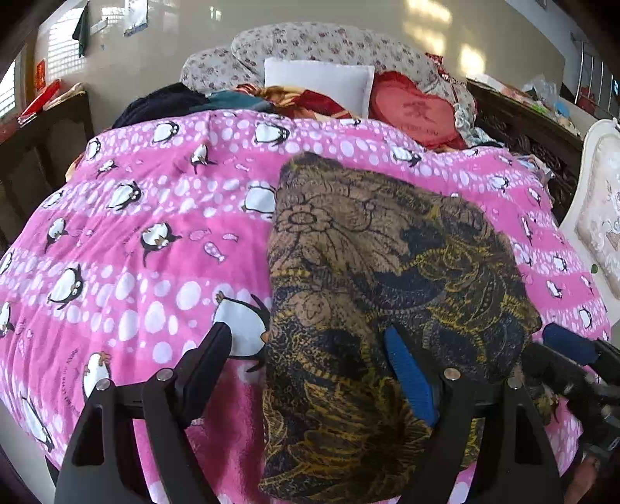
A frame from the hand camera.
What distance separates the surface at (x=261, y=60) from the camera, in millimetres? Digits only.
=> 662
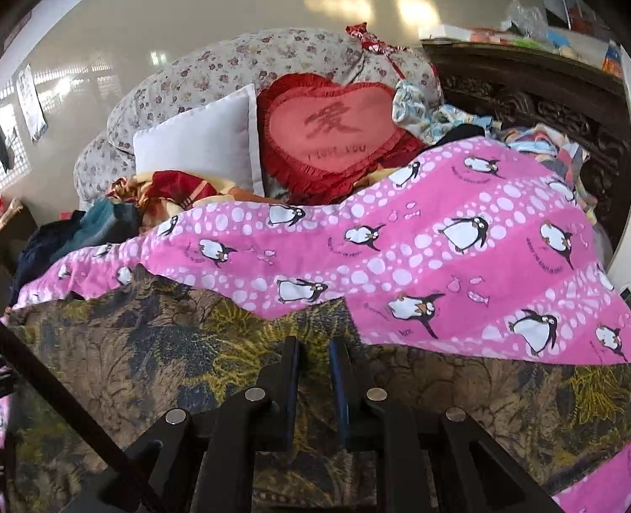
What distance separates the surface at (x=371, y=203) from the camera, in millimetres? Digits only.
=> 348
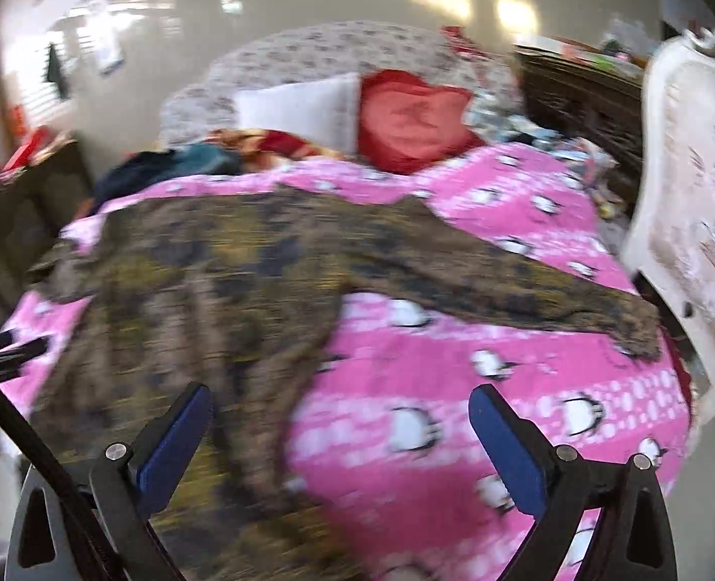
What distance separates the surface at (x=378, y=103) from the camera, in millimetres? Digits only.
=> 826
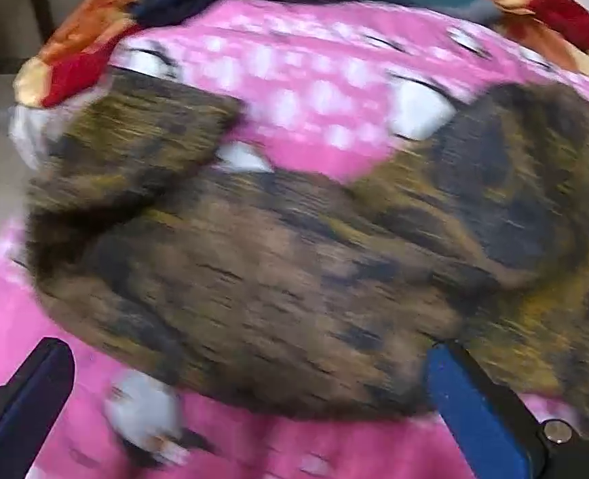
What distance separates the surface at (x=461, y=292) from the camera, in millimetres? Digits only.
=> 168
